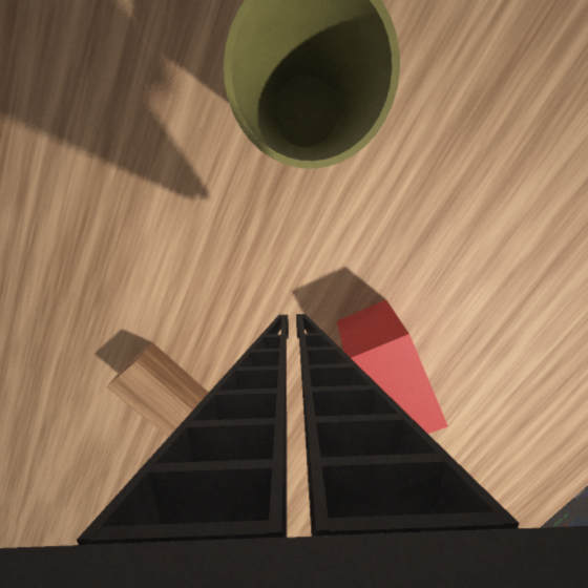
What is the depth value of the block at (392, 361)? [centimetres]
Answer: 21.7cm.
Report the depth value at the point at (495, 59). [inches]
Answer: 8.1in.
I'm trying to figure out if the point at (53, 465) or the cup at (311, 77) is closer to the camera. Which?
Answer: The cup at (311, 77).
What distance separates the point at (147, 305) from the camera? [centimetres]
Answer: 26.8cm.
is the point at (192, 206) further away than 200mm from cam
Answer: Yes.
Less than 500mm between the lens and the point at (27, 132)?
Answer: Yes.
